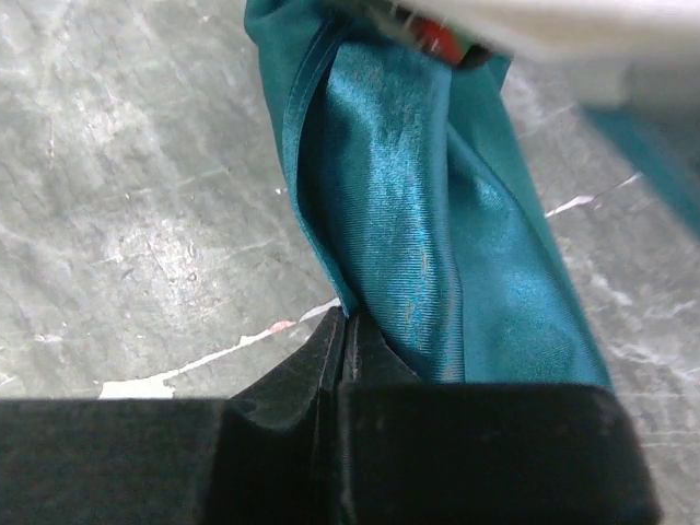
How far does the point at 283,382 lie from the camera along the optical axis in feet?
0.290

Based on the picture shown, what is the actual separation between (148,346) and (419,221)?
0.388 feet

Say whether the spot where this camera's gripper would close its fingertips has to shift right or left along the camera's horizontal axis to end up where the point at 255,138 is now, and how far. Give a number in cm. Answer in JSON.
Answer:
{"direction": "left", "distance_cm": 3.8}

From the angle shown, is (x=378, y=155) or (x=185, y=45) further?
(x=185, y=45)

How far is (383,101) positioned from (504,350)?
0.099 m

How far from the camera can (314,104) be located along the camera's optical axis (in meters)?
0.164

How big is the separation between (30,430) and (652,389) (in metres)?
0.205

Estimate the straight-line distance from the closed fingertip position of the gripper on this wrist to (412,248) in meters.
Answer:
0.030

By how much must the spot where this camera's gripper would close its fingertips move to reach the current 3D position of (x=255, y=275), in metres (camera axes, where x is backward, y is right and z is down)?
(-0.038, -0.037, -0.013)

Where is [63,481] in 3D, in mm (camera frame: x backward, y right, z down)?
(-31, -19, 14)

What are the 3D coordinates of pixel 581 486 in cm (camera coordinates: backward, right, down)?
(-3.0, 1.5, 1.4)

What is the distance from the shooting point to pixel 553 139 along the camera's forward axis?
0.181m

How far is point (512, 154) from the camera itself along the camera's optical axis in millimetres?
174

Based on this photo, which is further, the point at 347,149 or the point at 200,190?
the point at 200,190

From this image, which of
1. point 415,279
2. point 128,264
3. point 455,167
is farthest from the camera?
point 128,264

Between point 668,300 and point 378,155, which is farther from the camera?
point 668,300

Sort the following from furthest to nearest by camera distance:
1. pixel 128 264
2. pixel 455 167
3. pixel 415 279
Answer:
pixel 128 264, pixel 455 167, pixel 415 279

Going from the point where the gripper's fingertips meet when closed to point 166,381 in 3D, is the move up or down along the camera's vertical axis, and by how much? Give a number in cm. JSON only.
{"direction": "down", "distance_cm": 2.9}

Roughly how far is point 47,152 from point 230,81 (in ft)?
0.258

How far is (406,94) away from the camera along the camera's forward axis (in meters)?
0.157

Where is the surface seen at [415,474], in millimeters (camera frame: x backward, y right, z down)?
(-31, 4, 14)

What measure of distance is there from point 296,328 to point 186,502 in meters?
0.157

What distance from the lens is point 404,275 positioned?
149 mm

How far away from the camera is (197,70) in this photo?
0.190 metres

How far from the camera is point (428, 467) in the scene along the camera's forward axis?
0.031 m

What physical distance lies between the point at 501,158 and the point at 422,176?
0.040 m

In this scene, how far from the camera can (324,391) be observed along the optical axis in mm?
84
